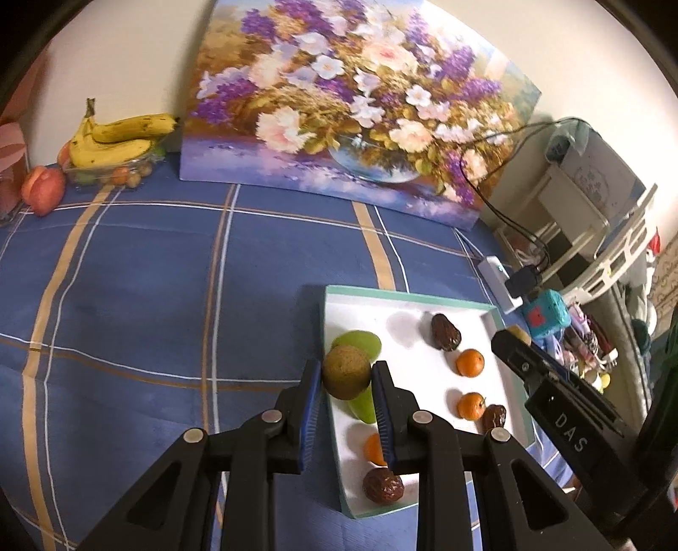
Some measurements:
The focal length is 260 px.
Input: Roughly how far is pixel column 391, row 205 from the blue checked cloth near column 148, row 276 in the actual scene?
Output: 40.4 centimeters
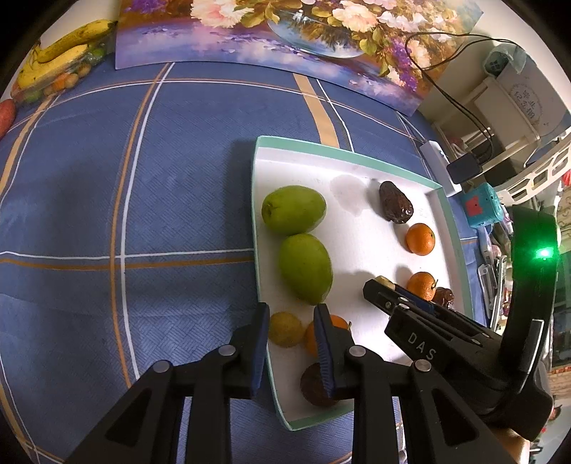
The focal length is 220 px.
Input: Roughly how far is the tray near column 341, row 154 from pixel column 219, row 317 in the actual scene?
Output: 18.9 centimeters
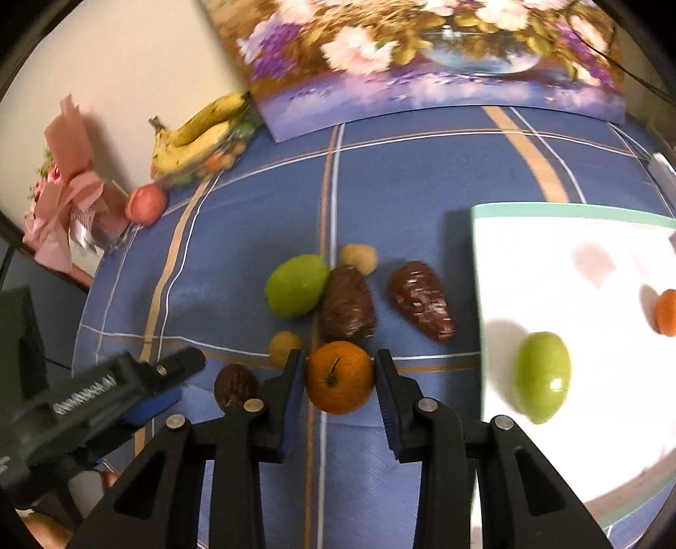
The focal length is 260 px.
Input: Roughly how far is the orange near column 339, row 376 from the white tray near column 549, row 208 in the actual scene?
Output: 18.4 centimeters
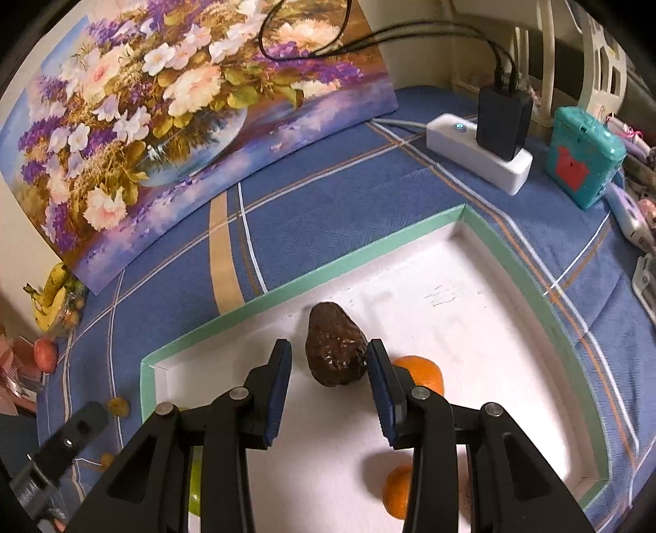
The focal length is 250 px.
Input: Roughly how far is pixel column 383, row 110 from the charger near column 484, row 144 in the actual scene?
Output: 17.3 centimeters
